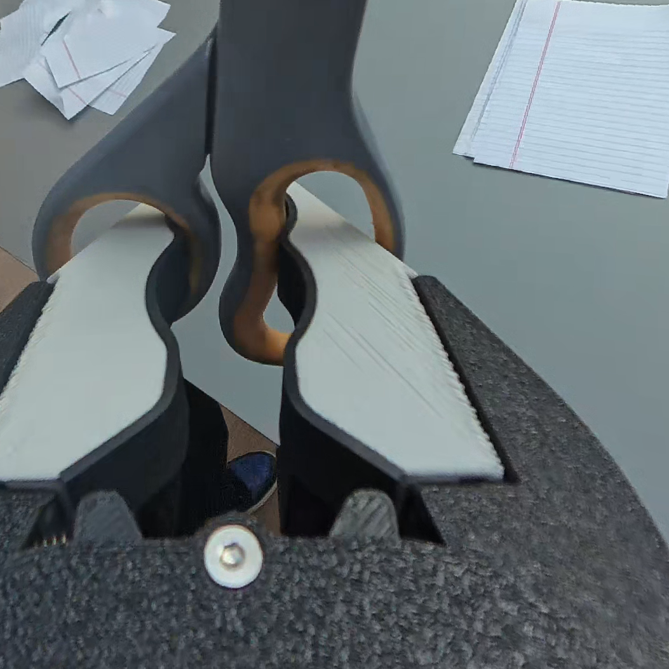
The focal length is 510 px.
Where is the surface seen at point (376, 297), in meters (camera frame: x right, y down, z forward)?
(0.007, -0.008, 0.094)

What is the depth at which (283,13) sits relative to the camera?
67mm

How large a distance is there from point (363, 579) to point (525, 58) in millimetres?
496

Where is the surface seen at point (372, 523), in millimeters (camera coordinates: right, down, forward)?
(3, 20, 65)

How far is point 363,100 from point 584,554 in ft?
1.492

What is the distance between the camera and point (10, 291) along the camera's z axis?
1319 millimetres

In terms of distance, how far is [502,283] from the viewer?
39.6 cm

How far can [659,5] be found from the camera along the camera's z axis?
0.439 meters

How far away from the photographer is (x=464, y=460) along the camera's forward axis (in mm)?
74

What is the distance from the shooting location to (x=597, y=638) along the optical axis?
62 millimetres

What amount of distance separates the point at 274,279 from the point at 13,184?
0.520 m

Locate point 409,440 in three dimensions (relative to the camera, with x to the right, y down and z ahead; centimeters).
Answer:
(0.9, 1.3, 7.4)

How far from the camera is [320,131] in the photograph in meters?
0.083

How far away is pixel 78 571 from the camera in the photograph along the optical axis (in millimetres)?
52

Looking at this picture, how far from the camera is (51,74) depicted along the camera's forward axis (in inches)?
19.78

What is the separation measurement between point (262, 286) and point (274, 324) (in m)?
0.276
